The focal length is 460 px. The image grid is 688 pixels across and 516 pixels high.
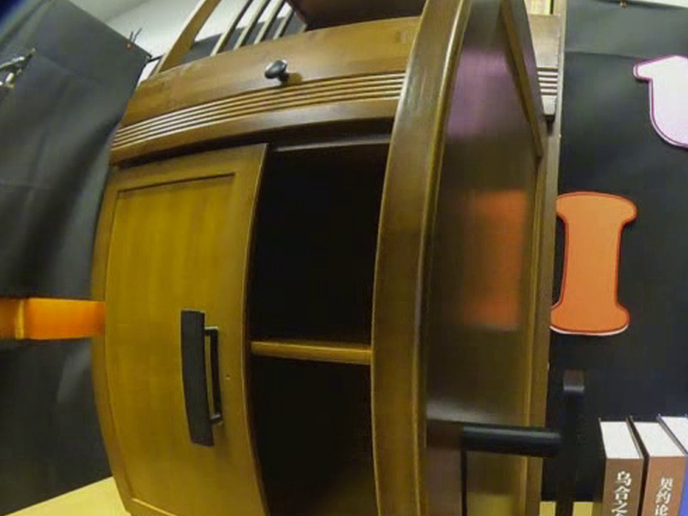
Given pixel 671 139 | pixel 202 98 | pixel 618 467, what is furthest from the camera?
pixel 671 139

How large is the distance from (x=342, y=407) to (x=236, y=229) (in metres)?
0.481

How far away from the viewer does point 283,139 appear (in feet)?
1.503

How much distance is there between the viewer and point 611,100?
2.616 ft

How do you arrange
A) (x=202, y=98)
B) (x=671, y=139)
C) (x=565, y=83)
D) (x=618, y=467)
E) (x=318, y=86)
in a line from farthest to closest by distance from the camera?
(x=565, y=83) > (x=671, y=139) > (x=202, y=98) > (x=318, y=86) > (x=618, y=467)

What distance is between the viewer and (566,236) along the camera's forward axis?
798 millimetres

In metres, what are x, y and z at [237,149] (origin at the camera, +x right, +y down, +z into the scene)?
(-0.127, -0.134, 0.479)

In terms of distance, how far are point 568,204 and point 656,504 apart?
2.191 feet

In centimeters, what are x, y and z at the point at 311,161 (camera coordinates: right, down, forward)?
(-4.3, -12.0, 49.9)

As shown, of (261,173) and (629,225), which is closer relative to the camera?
(261,173)

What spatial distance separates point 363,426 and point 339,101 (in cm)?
62.0

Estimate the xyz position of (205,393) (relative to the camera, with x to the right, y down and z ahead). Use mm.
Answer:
(-159, 149, 449)

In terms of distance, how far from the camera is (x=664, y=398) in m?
0.662

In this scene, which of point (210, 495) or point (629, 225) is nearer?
point (210, 495)

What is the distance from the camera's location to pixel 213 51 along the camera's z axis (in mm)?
724

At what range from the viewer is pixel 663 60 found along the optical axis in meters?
0.750

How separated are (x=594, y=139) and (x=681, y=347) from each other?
52.6cm

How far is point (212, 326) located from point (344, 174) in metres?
0.261

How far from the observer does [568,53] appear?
85.4 centimetres

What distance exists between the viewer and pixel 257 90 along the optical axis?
474mm

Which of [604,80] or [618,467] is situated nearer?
[618,467]

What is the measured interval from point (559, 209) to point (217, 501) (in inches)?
32.12

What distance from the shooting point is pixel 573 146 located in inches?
32.17
